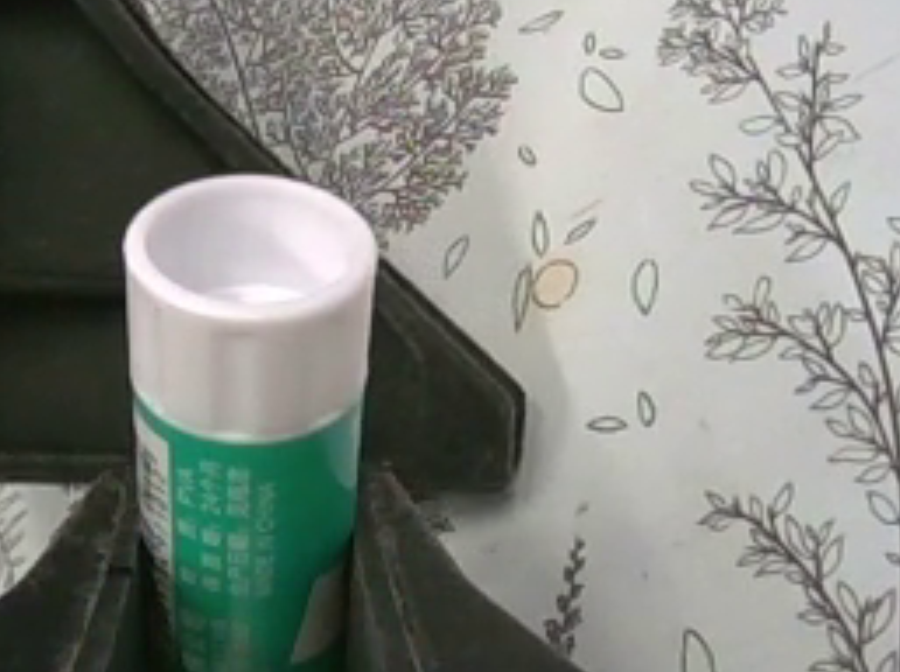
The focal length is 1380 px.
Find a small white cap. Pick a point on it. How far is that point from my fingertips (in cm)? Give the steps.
Where the fingertips would meet: at (254, 500), depth ≈ 14.9 cm
Small white cap: at (246, 264), depth ≈ 10.6 cm
Ahead = object depth - fingertip depth = 10.6 - 14.9 = -4.3 cm
Right of the fingertips ≈ 0.0 cm
Down from the fingertips ≈ -2.4 cm
Distance = √(ahead² + right² + down²) = √((-4.3)² + 0.0² + (-2.4)²) = 4.9 cm
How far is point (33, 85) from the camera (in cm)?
17.1
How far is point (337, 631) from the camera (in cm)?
12.7
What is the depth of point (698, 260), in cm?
17.7
